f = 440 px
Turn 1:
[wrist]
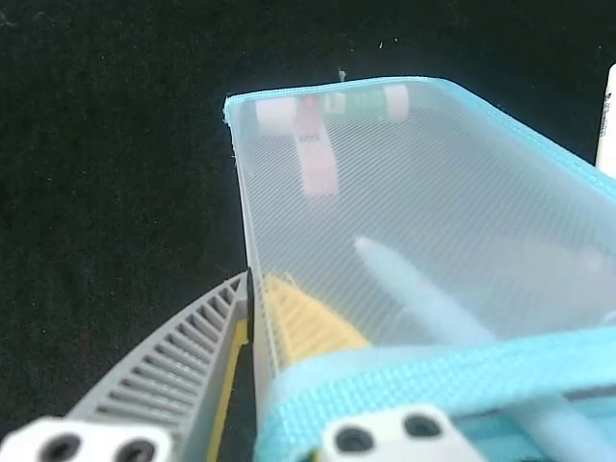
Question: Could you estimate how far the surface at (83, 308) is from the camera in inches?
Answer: 9.0in

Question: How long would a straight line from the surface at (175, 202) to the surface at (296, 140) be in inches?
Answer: 2.9in

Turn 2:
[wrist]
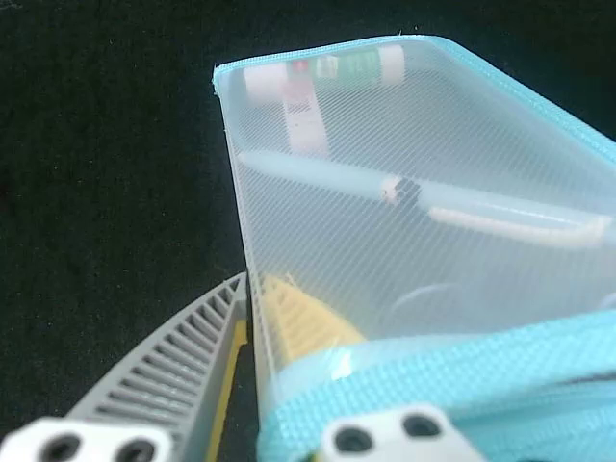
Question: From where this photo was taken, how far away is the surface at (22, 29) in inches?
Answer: 8.7in

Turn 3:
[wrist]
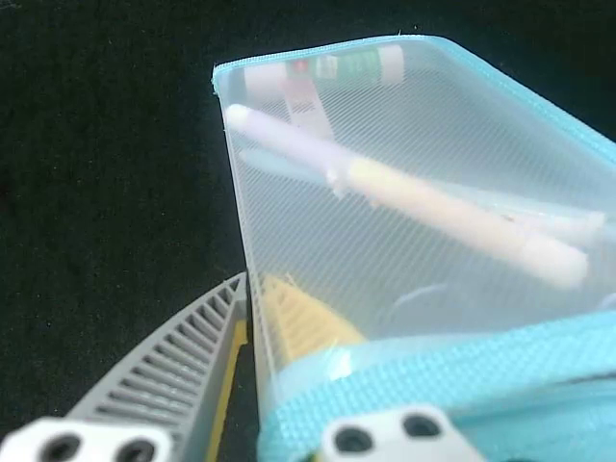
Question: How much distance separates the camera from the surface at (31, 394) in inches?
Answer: 8.9in

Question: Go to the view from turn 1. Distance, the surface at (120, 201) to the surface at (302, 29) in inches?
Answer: 5.1in

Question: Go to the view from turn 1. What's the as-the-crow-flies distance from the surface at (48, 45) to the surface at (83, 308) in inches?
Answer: 5.3in

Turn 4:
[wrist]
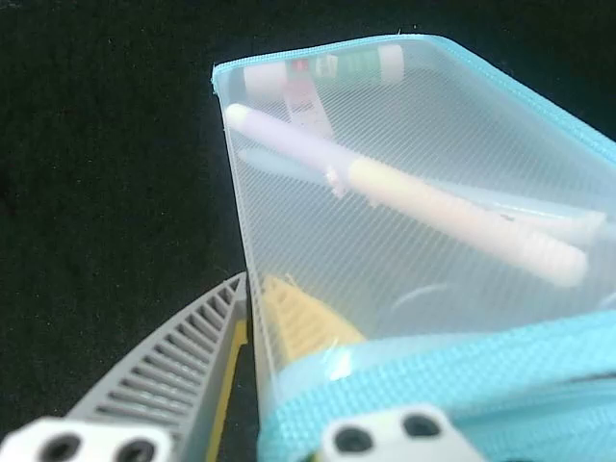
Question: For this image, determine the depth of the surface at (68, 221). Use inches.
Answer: 8.7in

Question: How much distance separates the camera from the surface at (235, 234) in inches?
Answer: 8.9in

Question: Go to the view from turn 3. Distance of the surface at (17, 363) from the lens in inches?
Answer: 8.9in

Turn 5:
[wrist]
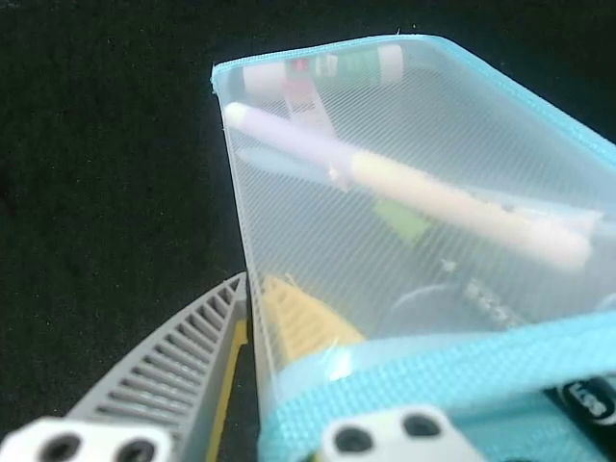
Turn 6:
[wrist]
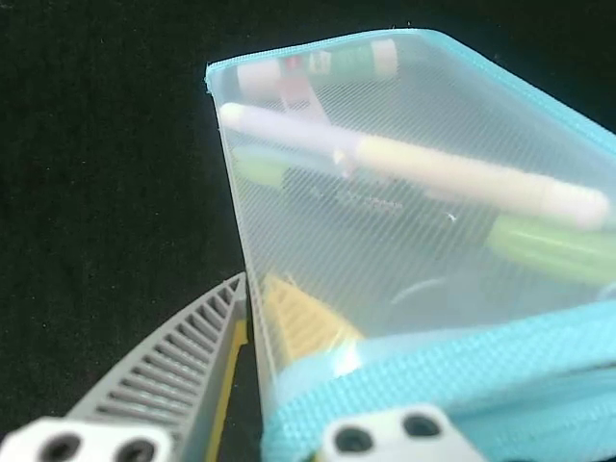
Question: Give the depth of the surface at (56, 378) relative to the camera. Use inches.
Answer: 8.9in

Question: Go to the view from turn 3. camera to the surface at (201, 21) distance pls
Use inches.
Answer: 8.6in

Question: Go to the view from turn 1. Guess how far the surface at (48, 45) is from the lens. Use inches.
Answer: 8.8in

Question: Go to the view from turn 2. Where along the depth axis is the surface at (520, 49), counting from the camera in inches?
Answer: 8.9in

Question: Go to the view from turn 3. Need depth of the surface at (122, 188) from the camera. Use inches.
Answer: 8.8in

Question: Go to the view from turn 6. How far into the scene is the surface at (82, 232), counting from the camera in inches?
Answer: 8.8in

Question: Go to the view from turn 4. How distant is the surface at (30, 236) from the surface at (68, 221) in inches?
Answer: 0.8in

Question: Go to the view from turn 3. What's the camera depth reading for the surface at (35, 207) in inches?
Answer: 8.7in

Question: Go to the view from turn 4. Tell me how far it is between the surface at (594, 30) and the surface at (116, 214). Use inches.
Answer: 10.3in

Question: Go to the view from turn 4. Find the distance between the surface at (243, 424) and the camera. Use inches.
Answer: 9.1in

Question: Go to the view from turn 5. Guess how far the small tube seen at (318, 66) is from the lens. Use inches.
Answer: 8.4in

